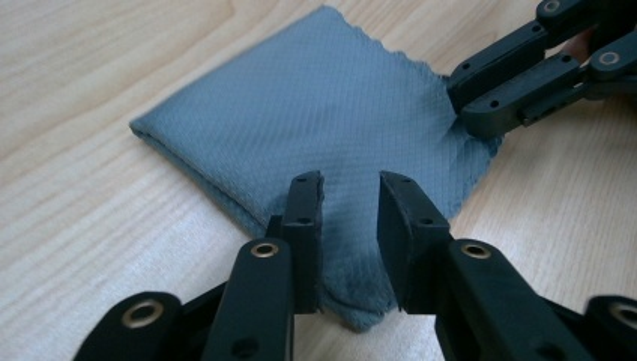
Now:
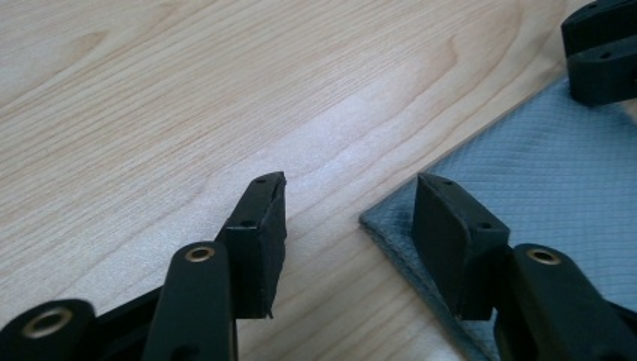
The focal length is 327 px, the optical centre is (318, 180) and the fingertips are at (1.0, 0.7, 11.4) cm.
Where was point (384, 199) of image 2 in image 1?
[157, 106]
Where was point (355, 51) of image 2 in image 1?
[141, 14]
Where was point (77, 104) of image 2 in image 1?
out of view
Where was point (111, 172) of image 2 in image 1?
out of view
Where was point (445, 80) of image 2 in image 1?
[222, 29]
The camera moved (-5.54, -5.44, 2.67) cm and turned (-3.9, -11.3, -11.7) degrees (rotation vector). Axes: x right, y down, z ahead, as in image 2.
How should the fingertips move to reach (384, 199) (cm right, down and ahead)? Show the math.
Same point in image 1: (157, 106)
Lens distortion: small
Corrected for the turn = (157, 106) rotated by (3.9, 11.3, 11.7) degrees = (247, 65)
Parallax in x = 247 - 384 = -137 px
Pixels from centre = 247 - 318 = -71 px
Depth = (focal length * move right - pixels from centre * move ahead) / parallax = (327 * (-5.54) - (-71) * 2.67) / (-137) = (-1811.58 - (-189.57)) / (-137) = -1622.01 / (-137) = 11.8 cm
Right of the camera = (x - centre x) * depth / focal length = (384 - 318) * 11.8 / 327 = 2.4 cm
Down from the camera = (y - centre y) * depth / focal length = (199 - 180) * 11.8 / 327 = 0.7 cm
From the fingertips = (right, down, depth) - fingertips = (2.4, 0.7, 11.8) - (1.0, 0.7, 11.4) = (1.4, 0.0, 0.4) cm
Between the fingers? yes
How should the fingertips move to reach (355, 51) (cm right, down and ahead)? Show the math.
Same point in image 1: (141, 14)
Lens distortion: small
Corrected for the turn = (141, 14) rotated by (3.9, 11.3, 11.7) degrees = (249, -27)
Parallax in x = 249 - 355 = -106 px
Pixels from centre = 249 - 318 = -69 px
Depth = (focal length * move right - pixels from centre * move ahead) / parallax = (327 * (-5.54) - (-69) * 2.67) / (-106) = (-1811.58 - (-184.23)) / (-106) = -1627.35 / (-106) = 15.4 cm
Right of the camera = (x - centre x) * depth / focal length = (355 - 318) * 15.4 / 327 = 1.7 cm
Down from the camera = (y - centre y) * depth / focal length = (51 - 180) * 15.4 / 327 = -6.1 cm
From the fingertips = (right, down, depth) - fingertips = (1.7, -6.1, 15.4) - (1.0, 0.7, 11.4) = (0.7, -6.8, 4.0) cm
Between the fingers? no
